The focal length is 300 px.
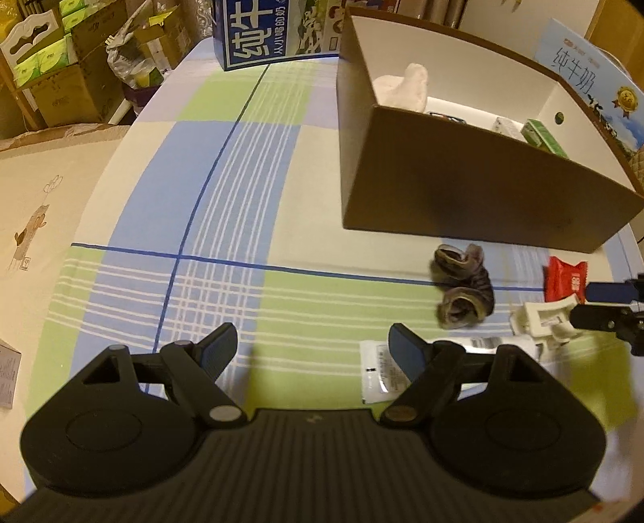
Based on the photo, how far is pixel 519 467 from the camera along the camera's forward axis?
36mm

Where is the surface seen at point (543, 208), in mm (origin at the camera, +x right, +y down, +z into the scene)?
(197, -40, 200)

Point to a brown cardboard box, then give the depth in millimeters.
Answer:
[463,180], 184 millimeters

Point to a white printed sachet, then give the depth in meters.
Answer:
(380,371), 0.191 meters

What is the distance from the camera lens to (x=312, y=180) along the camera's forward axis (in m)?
0.27

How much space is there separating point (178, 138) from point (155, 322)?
20.1 cm

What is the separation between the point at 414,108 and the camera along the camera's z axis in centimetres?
24.1

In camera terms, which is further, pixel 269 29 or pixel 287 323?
pixel 269 29

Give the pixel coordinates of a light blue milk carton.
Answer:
(591,79)

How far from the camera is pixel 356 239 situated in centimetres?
24.3

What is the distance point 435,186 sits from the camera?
192mm

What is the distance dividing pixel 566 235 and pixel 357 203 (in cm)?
23.6

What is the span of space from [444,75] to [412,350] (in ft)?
1.25

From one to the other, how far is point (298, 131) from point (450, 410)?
0.983 ft

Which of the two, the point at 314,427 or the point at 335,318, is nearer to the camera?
the point at 314,427

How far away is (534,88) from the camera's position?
30.7cm

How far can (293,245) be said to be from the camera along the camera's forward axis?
9.29 inches

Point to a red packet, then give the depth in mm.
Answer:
[566, 279], 219 mm

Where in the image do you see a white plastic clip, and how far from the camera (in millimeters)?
[543, 318], 198 millimeters

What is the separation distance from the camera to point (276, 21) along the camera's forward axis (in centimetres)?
31.6

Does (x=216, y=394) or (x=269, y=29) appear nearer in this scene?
(x=216, y=394)

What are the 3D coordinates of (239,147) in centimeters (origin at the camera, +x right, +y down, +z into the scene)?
(-7.5, -10.8, 28.3)

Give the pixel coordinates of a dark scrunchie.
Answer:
[463,287]
